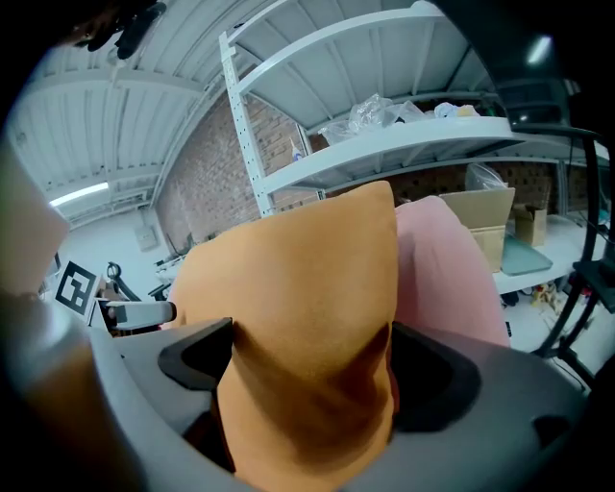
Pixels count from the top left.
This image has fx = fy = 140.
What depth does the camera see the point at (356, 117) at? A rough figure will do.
Along the camera's viewing axis, the point at (356, 117) is 29 cm out.
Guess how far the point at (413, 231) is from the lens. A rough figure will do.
Seen from the camera, the point at (413, 231) lies at a depth of 16 cm.
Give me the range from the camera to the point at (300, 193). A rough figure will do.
In this image, the depth of the point at (300, 193) is roughly 108 cm.
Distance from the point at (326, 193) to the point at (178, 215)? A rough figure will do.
The distance separating the point at (178, 215) and the point at (326, 193) is roughly 278 cm.
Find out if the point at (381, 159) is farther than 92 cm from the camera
No
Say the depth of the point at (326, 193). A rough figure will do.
The estimated depth of the point at (326, 193) from the camera is 95 cm.
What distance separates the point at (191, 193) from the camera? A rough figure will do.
From the look of it, the point at (191, 193) is 171 cm from the camera.
